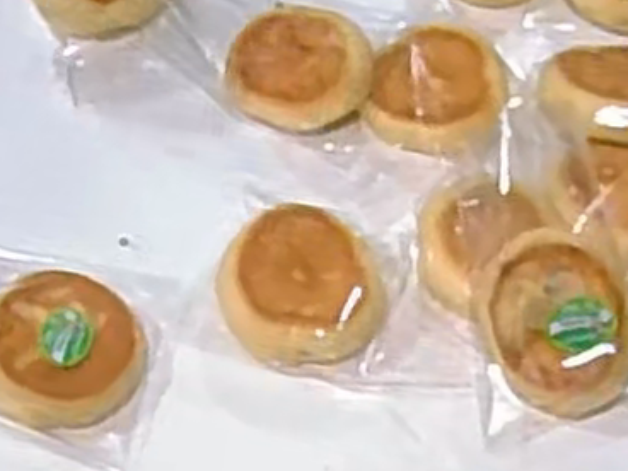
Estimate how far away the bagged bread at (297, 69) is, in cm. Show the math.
Edges: (224, 69), (371, 69)
True size ≈ 10.3 cm
Apparent size = 371 - 224 = 147 px
Focal length ≈ 1210 px
Depth = focal length × true size / apparent size = 1210 × 10.3 / 147 = 84.8 cm
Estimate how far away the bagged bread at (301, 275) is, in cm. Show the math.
Edges: (214, 286), (386, 286)
True size ≈ 10.5 cm
Apparent size = 386 - 214 = 172 px
Depth = focal length × true size / apparent size = 1210 × 10.5 / 172 = 73.9 cm
